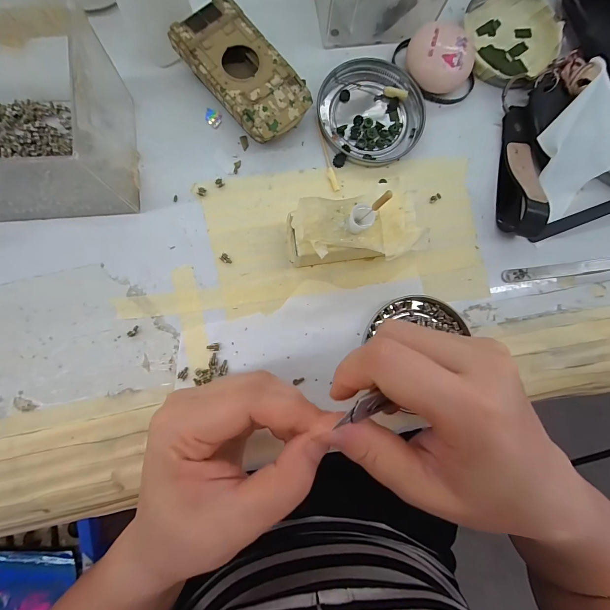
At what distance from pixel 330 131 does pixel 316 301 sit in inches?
5.06

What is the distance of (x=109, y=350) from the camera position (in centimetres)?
20.6

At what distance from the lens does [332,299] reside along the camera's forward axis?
0.218 metres

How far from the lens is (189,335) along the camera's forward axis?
0.691 feet

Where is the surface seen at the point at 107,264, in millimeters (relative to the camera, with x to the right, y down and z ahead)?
(-136, -28, 212)

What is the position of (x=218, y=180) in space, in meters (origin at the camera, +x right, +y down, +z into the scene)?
(-0.062, -0.089, 0.220)

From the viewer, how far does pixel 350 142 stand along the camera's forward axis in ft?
0.760

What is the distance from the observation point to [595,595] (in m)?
0.211

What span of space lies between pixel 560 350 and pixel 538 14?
0.269m

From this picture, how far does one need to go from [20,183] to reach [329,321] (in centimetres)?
22.3

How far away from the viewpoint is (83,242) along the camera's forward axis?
0.212 meters

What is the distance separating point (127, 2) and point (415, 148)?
0.678 feet

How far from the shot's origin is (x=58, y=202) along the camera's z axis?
205 millimetres

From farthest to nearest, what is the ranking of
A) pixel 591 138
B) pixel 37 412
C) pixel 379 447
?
pixel 591 138, pixel 37 412, pixel 379 447

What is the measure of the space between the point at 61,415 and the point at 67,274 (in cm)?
9.3

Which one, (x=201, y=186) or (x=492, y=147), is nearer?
(x=201, y=186)

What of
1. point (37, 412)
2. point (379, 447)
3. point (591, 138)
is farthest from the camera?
point (591, 138)

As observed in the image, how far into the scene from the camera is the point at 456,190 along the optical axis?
23.4 centimetres

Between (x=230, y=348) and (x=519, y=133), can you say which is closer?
(x=230, y=348)

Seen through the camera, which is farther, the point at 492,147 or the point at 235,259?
the point at 492,147

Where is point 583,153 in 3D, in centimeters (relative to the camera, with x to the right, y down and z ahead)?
(21.4, -11.6, 23.6)

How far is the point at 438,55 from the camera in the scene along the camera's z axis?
0.218 meters

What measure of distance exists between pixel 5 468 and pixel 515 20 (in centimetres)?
49.0
